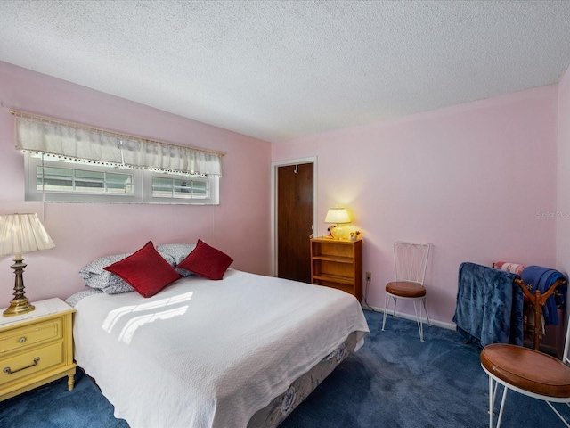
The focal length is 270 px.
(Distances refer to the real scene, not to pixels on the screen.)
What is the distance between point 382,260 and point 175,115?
3.16m

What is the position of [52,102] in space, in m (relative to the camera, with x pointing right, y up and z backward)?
(-2.00, 0.96, -2.32)

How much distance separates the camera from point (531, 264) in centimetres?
259

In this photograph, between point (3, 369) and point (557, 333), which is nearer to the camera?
point (3, 369)

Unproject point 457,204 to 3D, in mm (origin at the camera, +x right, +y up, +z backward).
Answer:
(1905, 103, -2982)

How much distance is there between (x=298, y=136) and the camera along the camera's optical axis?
13.9 feet

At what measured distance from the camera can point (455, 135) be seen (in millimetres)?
2977

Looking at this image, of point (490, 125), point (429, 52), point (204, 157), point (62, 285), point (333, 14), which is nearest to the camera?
point (333, 14)

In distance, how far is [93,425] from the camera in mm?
1672

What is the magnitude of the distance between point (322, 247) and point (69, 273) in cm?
292

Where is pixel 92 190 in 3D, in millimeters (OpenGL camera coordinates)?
(-1866, 228, -2611)

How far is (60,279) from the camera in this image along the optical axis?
2342 mm

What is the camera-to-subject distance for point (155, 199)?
3094 mm

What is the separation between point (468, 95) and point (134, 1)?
2937 mm

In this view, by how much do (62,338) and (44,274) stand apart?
61cm

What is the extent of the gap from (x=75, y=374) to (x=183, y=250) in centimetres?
132

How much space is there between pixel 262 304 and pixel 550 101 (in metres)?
3.19

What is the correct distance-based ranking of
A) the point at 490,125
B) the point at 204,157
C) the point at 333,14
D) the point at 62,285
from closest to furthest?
1. the point at 333,14
2. the point at 62,285
3. the point at 490,125
4. the point at 204,157

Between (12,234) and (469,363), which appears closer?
(12,234)

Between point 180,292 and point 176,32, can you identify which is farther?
point 180,292

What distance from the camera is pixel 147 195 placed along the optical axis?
3020 mm

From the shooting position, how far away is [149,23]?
5.41 ft

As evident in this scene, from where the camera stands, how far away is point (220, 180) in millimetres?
3762
